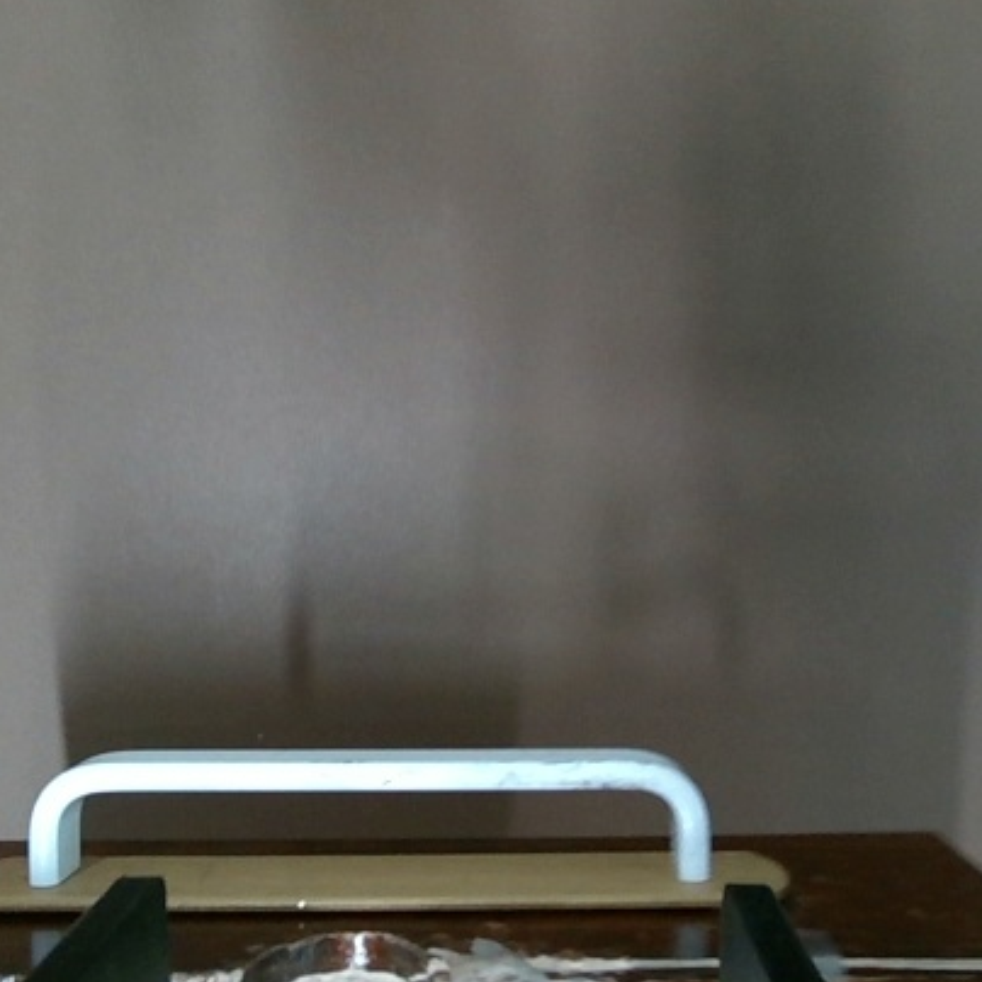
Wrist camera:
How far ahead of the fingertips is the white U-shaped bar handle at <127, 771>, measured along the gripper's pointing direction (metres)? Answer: 0.074 m.
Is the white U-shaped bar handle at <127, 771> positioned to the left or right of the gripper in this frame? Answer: Left.
